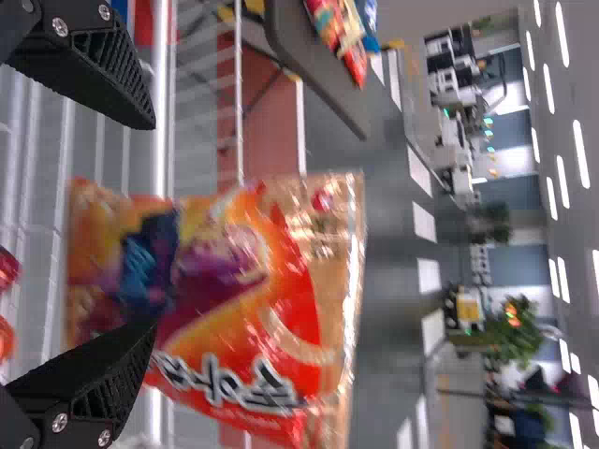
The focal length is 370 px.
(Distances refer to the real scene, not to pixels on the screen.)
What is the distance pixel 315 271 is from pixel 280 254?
0.87 inches

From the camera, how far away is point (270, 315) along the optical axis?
0.20 metres

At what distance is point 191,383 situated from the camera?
0.674ft

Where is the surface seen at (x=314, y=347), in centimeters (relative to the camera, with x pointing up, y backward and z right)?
(-6.8, -20.0, 0.6)

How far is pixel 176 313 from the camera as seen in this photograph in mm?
206

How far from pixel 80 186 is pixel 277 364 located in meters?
0.19

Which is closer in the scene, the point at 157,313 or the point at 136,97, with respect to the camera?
the point at 136,97

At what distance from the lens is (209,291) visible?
0.20 meters

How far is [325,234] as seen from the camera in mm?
216

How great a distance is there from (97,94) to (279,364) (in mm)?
150

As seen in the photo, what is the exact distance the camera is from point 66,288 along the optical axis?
0.781 ft

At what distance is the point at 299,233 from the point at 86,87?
125mm

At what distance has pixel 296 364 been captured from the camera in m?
0.20

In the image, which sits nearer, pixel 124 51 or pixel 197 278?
pixel 124 51

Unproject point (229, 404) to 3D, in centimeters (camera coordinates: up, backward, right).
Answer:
(-10.1, -20.2, -4.1)

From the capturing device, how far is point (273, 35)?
95.1cm

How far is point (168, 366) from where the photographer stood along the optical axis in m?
0.21

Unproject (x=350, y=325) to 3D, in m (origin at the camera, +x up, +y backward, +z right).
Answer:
(-0.059, -0.210, 0.027)

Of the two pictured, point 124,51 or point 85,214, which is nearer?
point 124,51

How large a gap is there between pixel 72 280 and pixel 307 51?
1028 mm

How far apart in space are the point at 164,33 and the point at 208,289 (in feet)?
0.94
